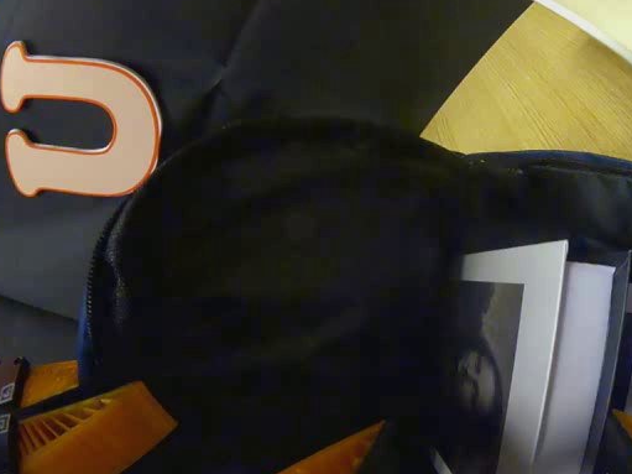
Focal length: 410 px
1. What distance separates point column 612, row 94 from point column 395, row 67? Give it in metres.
Approx. 0.262 metres.
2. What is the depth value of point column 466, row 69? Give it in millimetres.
Approx. 442 millimetres.
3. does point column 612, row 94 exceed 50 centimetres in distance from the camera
No.
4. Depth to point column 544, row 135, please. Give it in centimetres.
Approx. 30.9 centimetres.
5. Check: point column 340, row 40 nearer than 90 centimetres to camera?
Yes.
